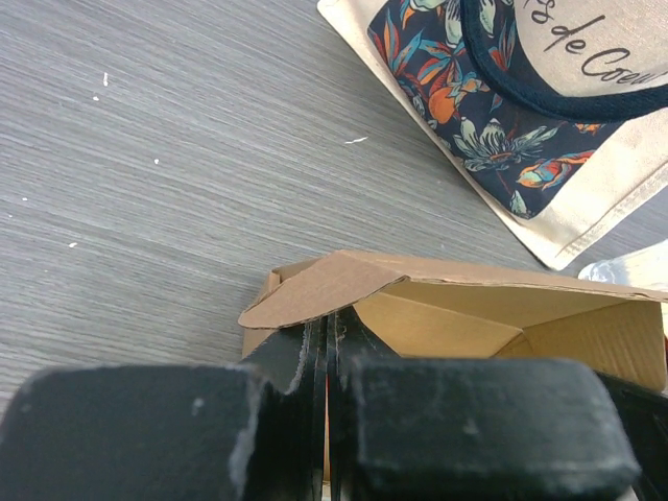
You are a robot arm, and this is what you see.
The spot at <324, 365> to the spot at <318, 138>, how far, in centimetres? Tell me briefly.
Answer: Just about 26.7 cm.
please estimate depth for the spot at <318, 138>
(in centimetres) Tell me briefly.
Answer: Somewhere near 32.5 cm.
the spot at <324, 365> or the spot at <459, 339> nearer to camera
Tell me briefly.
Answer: It looks like the spot at <324, 365> is nearer.
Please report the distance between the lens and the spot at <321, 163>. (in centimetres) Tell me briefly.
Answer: Looks like 31.7 cm.
